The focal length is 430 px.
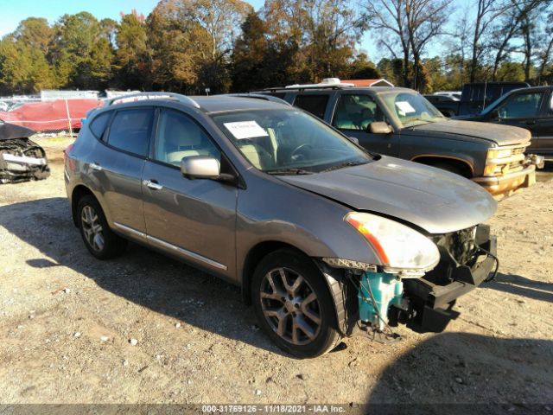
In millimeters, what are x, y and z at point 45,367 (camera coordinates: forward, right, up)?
(3037, -1627, -1129)

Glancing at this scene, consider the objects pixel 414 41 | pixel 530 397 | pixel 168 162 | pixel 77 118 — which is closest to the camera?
pixel 530 397

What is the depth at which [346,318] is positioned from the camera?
2748 mm

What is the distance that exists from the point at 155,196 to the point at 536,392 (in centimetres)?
314

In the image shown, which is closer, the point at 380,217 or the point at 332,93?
the point at 380,217

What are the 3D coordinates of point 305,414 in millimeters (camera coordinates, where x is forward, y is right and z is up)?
(2543, 171, -1220)

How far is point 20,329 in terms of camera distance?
139 inches

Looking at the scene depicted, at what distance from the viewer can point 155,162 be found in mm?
3889

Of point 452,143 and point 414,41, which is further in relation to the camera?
point 414,41

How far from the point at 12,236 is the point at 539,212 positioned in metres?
7.48

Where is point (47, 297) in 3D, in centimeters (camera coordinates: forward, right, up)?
(406, -215, -85)

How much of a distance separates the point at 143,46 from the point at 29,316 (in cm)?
7756

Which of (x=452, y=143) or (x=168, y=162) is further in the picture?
(x=452, y=143)

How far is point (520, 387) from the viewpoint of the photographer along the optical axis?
2693 millimetres

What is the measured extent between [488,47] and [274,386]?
136 feet

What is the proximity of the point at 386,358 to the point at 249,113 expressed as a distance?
2.29m

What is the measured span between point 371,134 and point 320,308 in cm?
418

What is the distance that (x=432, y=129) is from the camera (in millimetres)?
6047

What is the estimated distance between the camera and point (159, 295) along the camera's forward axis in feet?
13.3

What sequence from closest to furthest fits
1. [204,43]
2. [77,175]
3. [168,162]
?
[168,162] < [77,175] < [204,43]

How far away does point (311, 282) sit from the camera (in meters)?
2.78

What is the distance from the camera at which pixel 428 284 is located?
2658mm

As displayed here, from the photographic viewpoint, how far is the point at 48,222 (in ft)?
21.0
